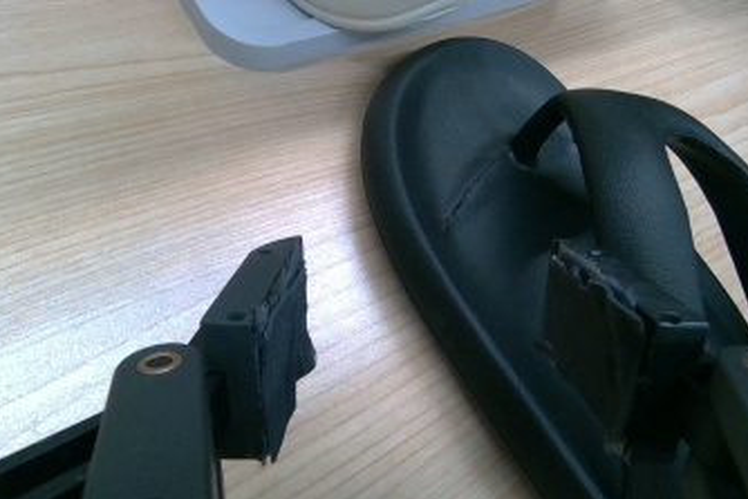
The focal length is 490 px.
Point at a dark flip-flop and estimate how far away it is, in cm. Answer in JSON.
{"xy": [516, 164], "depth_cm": 18.4}
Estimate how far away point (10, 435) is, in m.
0.119
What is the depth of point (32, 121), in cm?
15.1
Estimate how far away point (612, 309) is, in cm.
8.1
